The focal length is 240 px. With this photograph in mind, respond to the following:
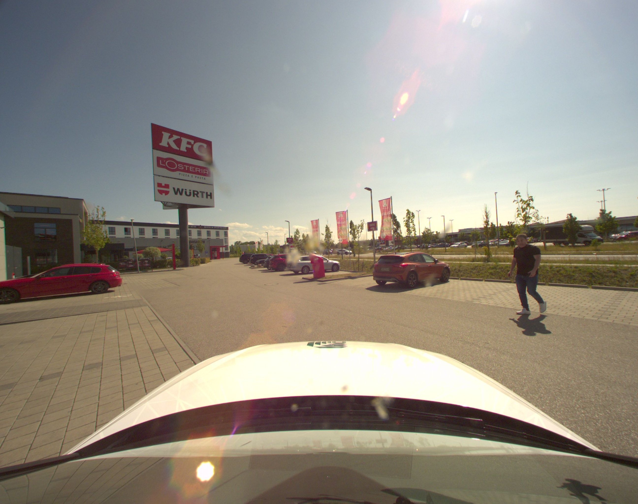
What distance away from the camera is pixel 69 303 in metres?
9.09

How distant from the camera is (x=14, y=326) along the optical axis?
5898 mm

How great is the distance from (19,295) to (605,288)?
22170 millimetres

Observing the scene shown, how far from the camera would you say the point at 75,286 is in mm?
10888

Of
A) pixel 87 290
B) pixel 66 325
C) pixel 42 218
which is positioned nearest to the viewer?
pixel 66 325

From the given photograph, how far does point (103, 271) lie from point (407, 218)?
1956cm

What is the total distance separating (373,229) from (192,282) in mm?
12789

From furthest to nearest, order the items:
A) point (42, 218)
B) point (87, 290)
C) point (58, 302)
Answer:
point (42, 218) → point (87, 290) → point (58, 302)

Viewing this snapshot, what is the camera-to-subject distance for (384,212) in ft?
76.1

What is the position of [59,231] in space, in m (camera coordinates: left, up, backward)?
(30.39, 2.13, -27.47)

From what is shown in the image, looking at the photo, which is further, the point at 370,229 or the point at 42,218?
the point at 42,218

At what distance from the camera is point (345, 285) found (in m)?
11.5

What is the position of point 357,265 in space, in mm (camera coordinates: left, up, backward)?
(-4318, -1894, -30077)

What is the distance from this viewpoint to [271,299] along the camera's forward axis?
8.31 meters

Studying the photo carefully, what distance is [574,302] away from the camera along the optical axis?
6411 millimetres

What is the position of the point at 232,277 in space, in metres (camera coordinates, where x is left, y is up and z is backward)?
(6.97, -2.02, -18.30)

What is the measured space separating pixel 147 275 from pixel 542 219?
168 ft

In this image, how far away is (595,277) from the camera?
13.1 m

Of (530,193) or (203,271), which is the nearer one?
(530,193)

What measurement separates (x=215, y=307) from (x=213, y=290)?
437cm

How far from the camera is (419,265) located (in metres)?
10.2

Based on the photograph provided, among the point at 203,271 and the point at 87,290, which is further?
the point at 203,271

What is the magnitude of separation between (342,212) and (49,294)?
80.5 ft
